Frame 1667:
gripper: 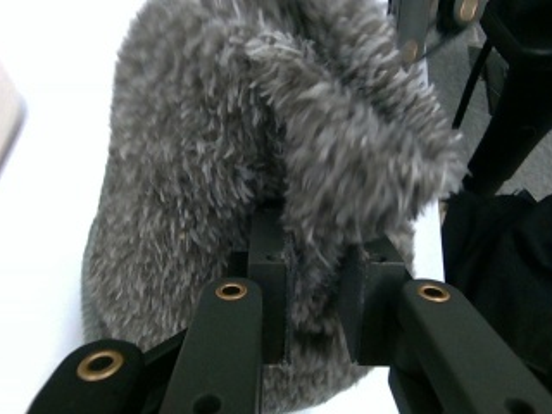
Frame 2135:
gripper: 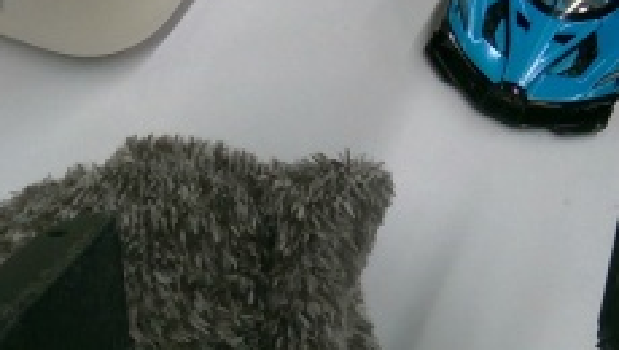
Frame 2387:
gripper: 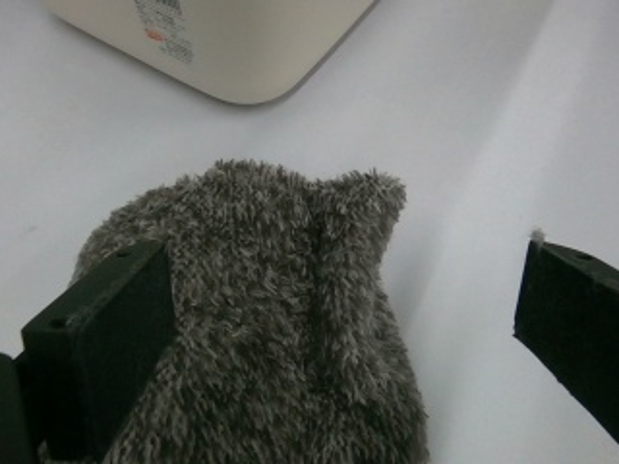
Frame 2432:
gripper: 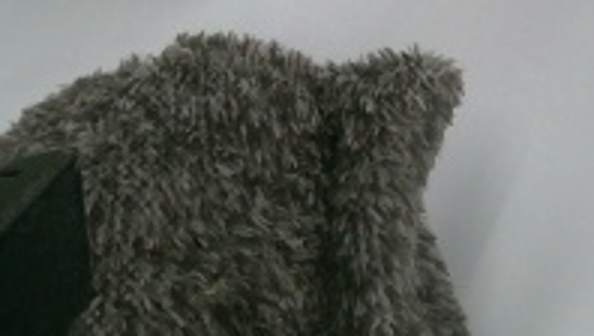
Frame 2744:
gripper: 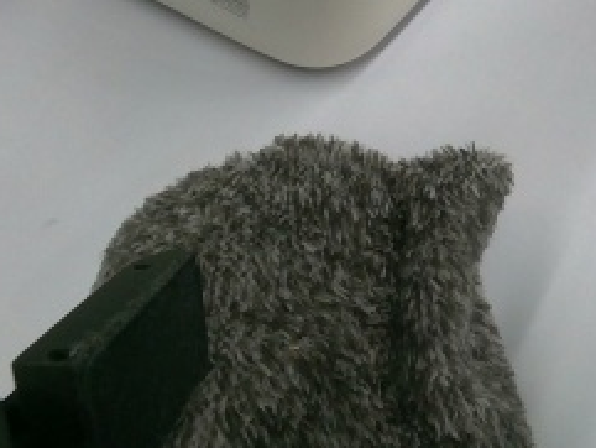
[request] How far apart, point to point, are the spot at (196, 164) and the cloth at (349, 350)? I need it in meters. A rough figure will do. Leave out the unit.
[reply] 0.10
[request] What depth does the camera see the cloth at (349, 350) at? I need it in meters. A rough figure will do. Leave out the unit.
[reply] 0.14
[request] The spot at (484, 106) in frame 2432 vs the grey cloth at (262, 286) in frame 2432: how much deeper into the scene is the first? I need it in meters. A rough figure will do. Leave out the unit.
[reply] 0.06
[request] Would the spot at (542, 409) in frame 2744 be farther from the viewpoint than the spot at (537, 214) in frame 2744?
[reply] No.
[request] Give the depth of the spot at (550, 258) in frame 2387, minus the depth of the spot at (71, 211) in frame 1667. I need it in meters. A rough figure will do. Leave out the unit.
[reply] -0.16
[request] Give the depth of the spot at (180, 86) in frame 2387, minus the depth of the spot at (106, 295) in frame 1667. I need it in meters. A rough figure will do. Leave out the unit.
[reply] 0.10
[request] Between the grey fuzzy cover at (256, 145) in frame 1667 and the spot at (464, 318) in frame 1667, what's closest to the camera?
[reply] spot at (464, 318) in frame 1667
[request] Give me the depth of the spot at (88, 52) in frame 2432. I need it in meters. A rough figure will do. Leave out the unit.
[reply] 0.20
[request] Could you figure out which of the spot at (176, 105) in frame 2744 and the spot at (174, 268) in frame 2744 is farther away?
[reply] spot at (176, 105) in frame 2744
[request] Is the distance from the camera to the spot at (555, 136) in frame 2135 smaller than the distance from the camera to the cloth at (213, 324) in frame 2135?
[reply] No.
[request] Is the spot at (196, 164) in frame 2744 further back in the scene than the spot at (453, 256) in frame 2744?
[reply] Yes.
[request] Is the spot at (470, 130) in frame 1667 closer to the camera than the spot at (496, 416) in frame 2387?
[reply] No.
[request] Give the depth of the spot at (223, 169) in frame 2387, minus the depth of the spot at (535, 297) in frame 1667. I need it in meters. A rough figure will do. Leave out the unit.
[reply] -0.13
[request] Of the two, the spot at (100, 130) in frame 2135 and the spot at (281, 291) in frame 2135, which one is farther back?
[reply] spot at (100, 130) in frame 2135
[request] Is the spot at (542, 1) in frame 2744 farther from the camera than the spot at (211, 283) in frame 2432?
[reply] Yes.
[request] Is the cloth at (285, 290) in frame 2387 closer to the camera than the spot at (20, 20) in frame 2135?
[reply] Yes.
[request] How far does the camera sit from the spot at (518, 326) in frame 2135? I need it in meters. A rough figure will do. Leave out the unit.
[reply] 0.17
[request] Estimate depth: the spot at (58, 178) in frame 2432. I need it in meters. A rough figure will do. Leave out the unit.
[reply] 0.09
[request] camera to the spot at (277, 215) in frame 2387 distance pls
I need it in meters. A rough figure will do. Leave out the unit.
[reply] 0.15
